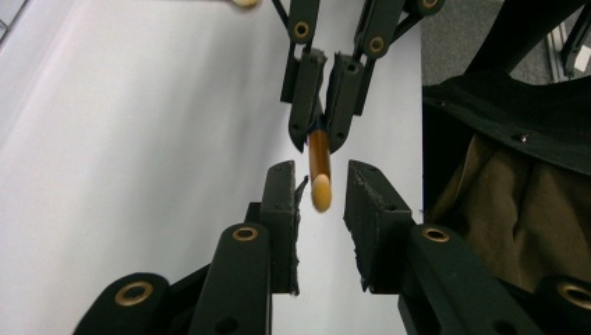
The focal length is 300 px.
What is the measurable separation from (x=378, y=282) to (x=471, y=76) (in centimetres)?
42.5

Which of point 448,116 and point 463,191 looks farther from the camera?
point 448,116

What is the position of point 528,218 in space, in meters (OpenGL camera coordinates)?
(0.201, -0.044, -0.257)

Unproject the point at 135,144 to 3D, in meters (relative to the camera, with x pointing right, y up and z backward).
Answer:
(-0.108, 0.015, -0.204)

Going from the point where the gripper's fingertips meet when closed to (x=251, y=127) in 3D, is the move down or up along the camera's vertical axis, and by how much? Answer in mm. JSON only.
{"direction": "up", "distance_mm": 35}

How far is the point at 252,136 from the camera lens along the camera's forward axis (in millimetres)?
213

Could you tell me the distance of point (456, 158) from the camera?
1.056ft

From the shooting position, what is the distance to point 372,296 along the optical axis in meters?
0.187

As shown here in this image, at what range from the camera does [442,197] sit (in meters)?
0.306

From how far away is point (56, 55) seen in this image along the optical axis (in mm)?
220

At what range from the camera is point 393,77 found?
0.787 feet

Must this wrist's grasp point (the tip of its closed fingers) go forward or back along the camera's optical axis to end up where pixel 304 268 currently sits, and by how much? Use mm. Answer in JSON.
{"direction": "forward", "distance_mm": 76}

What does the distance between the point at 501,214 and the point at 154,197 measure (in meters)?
0.283

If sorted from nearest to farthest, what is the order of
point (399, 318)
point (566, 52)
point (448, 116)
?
point (399, 318) → point (448, 116) → point (566, 52)

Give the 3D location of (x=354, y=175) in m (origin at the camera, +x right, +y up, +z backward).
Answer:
(0.021, -0.003, -0.104)

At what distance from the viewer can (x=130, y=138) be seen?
8.07 inches

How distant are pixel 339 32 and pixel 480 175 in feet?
0.634

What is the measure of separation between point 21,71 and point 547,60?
1.264 m

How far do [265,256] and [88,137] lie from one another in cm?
19.7

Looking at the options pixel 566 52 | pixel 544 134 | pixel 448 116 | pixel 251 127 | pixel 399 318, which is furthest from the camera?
pixel 566 52

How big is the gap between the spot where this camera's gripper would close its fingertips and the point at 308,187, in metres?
0.092

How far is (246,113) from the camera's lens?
0.715 ft

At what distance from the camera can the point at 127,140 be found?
0.671ft

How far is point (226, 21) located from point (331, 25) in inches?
3.36

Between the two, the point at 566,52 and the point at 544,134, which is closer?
the point at 544,134

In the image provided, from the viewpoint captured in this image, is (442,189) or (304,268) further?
(442,189)

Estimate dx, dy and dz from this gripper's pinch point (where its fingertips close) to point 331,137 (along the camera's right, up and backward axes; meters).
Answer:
(0.004, 0.019, -0.009)
